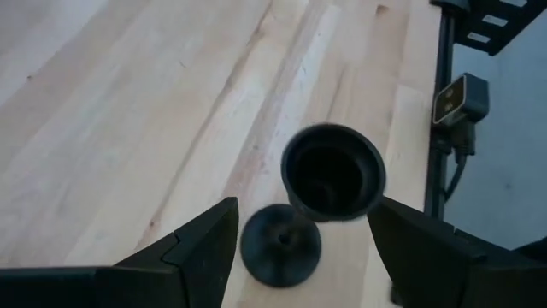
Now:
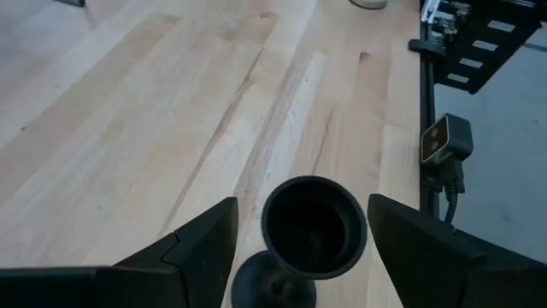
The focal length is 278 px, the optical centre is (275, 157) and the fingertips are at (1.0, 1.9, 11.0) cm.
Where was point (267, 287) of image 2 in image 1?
[274, 238]
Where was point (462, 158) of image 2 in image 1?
[476, 120]
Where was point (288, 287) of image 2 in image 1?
[295, 239]
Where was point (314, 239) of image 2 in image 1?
[328, 191]
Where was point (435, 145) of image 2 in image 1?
[449, 107]
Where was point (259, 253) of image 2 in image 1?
[266, 208]
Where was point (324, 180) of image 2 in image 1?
[342, 127]
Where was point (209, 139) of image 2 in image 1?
[218, 94]
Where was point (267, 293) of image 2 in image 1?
[275, 243]
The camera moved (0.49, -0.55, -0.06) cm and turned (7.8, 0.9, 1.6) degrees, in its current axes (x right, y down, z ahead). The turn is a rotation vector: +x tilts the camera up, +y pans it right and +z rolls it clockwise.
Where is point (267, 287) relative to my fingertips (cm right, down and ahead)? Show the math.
In image 1: (274, 238)
Lens distortion: small
Without the rotation = (274, 238) rotated by (-7.8, -0.9, -1.6) degrees = (272, 281)
Shift in y = 281 - 287 = -6 px, too small to triangulate
Depth by eye ≈ 21.6 cm
Right of the camera = (x - centre x) × depth / focal length = (267 - 275) × 21.6 / 278 = -0.6 cm
Down from the camera = (y - centre y) × depth / focal length = (287 - 157) × 21.6 / 278 = 10.1 cm
Offset = (right, down, depth) - fingertips = (-0.6, 10.1, 21.6) - (1.0, 1.9, 11.0) = (-1.6, 8.2, 10.6) cm
Is that point where the fingertips would close? no
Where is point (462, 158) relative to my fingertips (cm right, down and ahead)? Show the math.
In image 1: (476, 120)
Lens distortion: small
Without the rotation = (476, 120) rotated by (-7.8, -0.9, -1.6) degrees = (467, 153)
Shift in x = 467 - 462 = 5 px, too small to triangulate
Depth by eye ≈ 27.4 cm
Right of the camera ≈ 18.7 cm
Down from the camera ≈ 0.2 cm
Offset = (right, down, depth) - fingertips = (18.7, 0.2, 27.4) - (1.0, 1.9, 11.0) = (17.7, -1.7, 16.4) cm
Is that point where the fingertips would close? no
